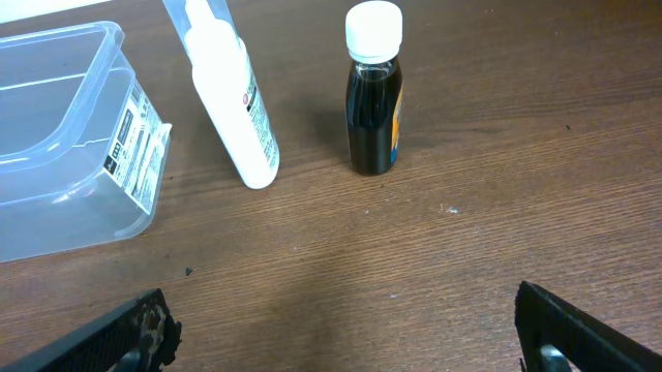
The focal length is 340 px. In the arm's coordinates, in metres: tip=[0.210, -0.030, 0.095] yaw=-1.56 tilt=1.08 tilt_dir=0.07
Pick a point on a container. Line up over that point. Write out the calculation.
Container: pixel (86, 138)
Where the gripper would land: (350, 367)
Error right in the image ≈ -0.147 m
Error up in the image ≈ 0.110 m
Image right, in the arm's axes = (cos(yaw), sin(yaw)) = (cos(-1.56), sin(-1.56)) = (0.011, -1.000)
Image up, in the arm's axes = (-sin(yaw), cos(yaw)) = (1.000, 0.011)
Move = error right × image right + error up × image up = -0.147 × (0.011, -1.000) + 0.110 × (1.000, 0.011) = (0.108, 0.148) m
Target = tip + move = (0.210, -0.030) + (0.108, 0.148) = (0.318, 0.118) m
Distance to move = √(0.108² + 0.148²) = 0.183 m
Already lined up (within 0.02 m)? 0.183 ≥ 0.02, so no
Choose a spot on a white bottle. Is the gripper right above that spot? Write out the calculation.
White bottle: pixel (223, 78)
Where the gripper would land: (350, 367)
Error right in the image ≈ -0.060 m
Error up in the image ≈ 0.129 m
Image right, in the arm's axes = (cos(yaw), sin(yaw)) = (cos(-1.56), sin(-1.56)) = (0.011, -1.000)
Image up, in the arm's axes = (-sin(yaw), cos(yaw)) = (1.000, 0.011)
Move = error right × image right + error up × image up = -0.060 × (0.011, -1.000) + 0.129 × (1.000, 0.011) = (0.128, 0.061) m
Target = tip + move = (0.210, -0.030) + (0.128, 0.061) = (0.338, 0.031) m
Distance to move = √(0.128² + 0.061²) = 0.142 m
Lined up (within 0.02 m)? 0.142 ≥ 0.02, so no
